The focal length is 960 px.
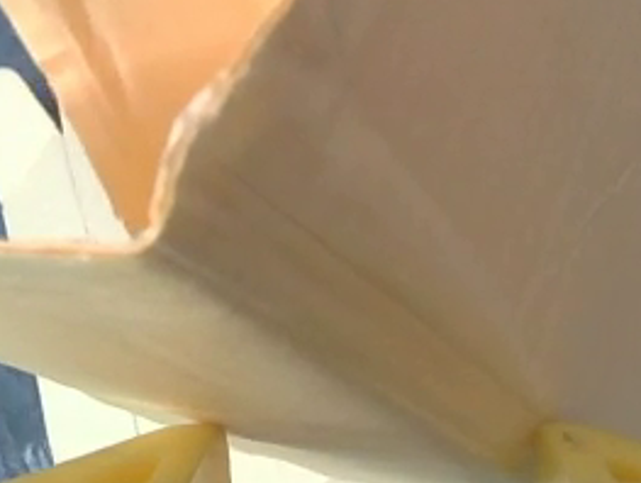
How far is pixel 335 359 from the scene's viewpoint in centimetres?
7.5

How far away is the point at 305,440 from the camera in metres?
0.10

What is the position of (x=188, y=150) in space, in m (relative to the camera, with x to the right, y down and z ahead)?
(-0.008, -0.005, 0.055)

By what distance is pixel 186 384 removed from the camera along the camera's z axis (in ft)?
0.29

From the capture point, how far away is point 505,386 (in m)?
0.09

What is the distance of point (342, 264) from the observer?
0.230ft

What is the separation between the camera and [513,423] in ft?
0.32

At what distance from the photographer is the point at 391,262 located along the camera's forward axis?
74 mm

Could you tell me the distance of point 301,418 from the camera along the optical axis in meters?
0.09

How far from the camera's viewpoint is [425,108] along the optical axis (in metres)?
0.07

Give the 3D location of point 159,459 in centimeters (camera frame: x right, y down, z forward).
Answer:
(-1.4, 1.8, 8.6)
